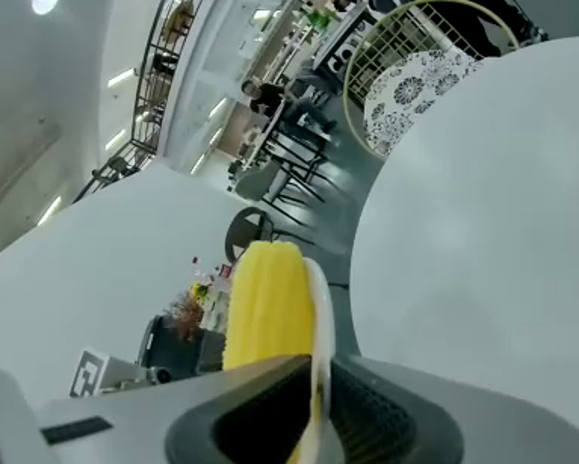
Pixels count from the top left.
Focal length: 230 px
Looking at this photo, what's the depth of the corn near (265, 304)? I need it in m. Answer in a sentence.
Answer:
The corn near (265, 304) sits about 0.12 m away.
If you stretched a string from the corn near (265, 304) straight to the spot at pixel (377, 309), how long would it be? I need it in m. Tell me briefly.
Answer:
Straight line: 0.20 m.
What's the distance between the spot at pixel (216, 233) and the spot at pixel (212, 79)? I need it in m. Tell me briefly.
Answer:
Just about 3.22 m.
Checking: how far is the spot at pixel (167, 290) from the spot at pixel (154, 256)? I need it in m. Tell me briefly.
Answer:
About 0.48 m.
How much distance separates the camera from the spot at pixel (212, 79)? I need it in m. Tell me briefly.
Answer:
Roughly 4.10 m from the viewpoint.
